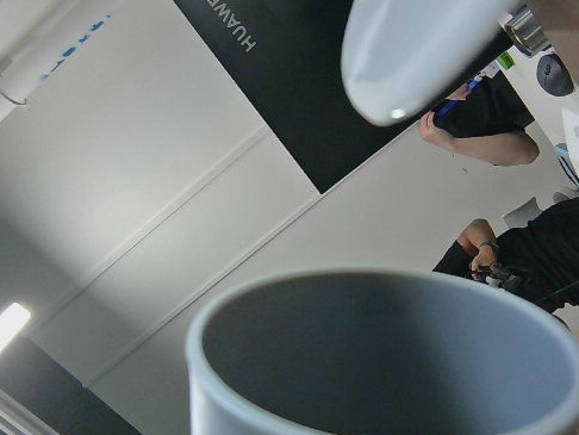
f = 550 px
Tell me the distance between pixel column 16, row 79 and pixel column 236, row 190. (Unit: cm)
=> 109.2 cm.
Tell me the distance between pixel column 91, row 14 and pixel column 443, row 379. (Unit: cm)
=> 217.0 cm.
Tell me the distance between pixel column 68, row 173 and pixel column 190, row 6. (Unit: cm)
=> 226.1 cm.
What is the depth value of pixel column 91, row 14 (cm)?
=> 202.4 cm.
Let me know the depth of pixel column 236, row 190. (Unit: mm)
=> 2794 mm.
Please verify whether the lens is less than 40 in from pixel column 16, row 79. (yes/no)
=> No.
